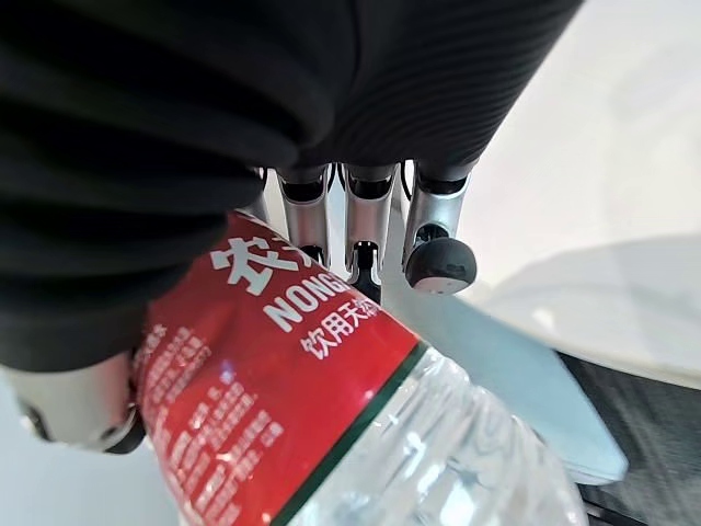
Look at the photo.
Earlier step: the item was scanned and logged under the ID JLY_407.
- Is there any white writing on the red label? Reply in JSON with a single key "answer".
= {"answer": "yes"}
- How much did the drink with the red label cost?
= I can't tell the price from this photo.
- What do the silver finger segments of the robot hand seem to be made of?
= They seem to be made of metal.
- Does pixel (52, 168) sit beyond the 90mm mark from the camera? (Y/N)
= N
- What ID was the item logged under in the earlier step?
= JLY_407
